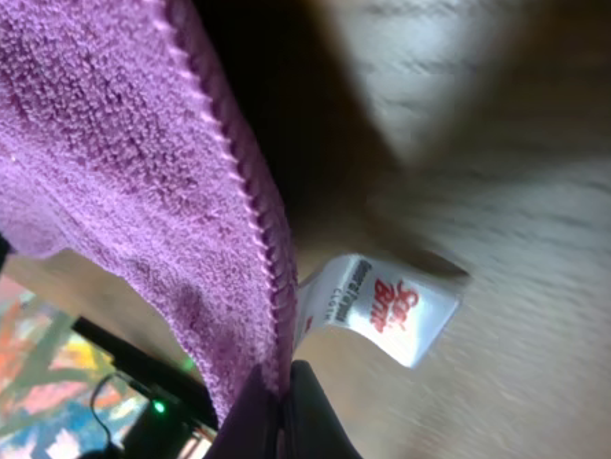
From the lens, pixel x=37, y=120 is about 3.8 inches away.
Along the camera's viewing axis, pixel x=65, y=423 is 49.5 inches out.
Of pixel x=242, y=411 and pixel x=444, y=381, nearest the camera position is pixel x=242, y=411.
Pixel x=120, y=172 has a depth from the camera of 3.7 inches.
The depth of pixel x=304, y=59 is 2.4 inches.
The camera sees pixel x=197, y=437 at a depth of 17.8 inches.
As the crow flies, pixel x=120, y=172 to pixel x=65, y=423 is 57.6 inches.
